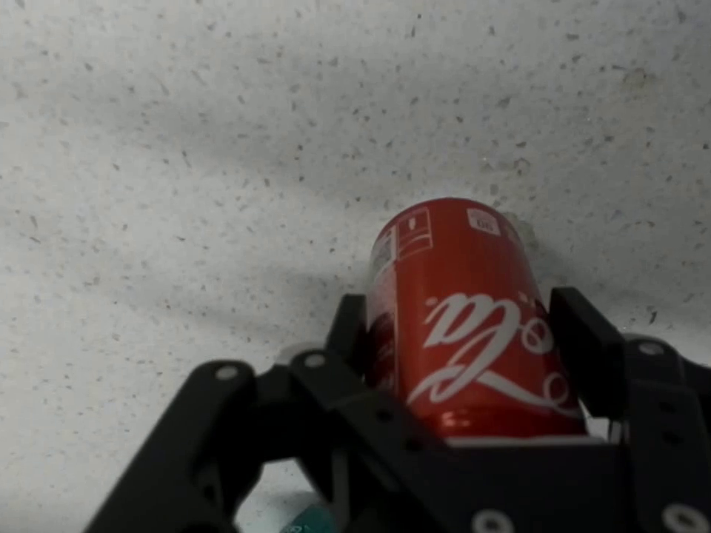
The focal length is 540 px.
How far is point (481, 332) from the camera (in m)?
0.13
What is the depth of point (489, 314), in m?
0.14
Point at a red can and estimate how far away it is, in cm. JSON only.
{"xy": [466, 361], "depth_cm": 12.8}
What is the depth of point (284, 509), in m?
0.31
